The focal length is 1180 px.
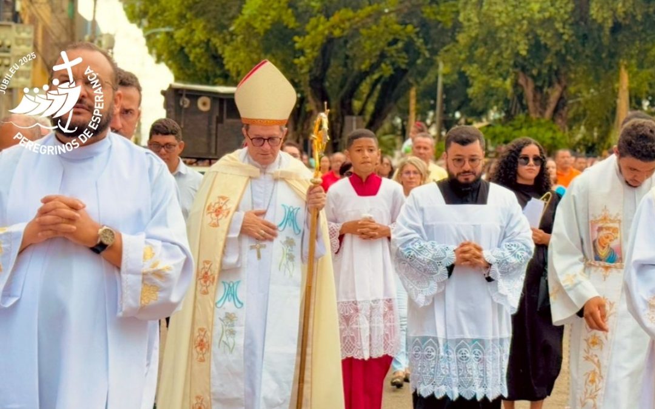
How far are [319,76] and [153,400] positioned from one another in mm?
31963

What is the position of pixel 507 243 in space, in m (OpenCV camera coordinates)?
(1.05, 0.23, 6.91)

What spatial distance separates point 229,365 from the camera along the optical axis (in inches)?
271

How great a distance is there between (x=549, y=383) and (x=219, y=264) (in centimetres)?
276

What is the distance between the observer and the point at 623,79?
118 ft

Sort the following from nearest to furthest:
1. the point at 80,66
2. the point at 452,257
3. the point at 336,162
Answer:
the point at 80,66, the point at 452,257, the point at 336,162

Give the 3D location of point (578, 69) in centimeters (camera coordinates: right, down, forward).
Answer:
(682, -366, 3203)

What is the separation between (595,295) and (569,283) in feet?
0.64

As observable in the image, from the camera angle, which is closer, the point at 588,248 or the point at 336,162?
the point at 588,248

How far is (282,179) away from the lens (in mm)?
7090

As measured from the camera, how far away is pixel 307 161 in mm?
26016

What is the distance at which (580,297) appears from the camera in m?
6.84

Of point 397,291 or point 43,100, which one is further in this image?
point 397,291

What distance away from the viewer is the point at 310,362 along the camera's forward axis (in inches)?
283

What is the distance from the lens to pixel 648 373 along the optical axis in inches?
222

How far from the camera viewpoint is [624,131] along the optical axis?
21.6 feet

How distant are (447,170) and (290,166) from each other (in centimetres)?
95

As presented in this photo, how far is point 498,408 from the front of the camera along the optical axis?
714 cm

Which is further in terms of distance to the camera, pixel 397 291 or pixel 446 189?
pixel 397 291

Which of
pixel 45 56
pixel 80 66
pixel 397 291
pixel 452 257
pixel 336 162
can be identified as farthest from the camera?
pixel 45 56

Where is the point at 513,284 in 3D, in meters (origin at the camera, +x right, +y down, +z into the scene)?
(1.09, 0.47, 6.89)

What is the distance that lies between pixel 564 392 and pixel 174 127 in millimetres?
4088

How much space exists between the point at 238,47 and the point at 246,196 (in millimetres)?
27424
